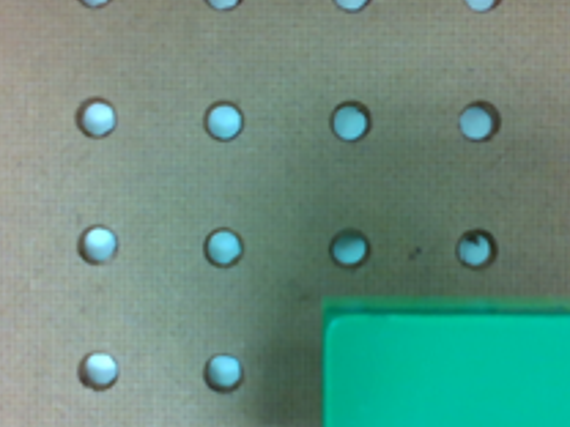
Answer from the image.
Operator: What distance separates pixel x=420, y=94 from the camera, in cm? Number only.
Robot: 15.8
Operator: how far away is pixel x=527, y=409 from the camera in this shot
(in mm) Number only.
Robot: 120
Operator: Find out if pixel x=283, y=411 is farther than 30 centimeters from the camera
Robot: No.
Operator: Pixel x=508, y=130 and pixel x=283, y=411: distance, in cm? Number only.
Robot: 6.8
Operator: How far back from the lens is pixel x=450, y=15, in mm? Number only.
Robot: 158
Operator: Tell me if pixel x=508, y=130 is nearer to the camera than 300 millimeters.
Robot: Yes.
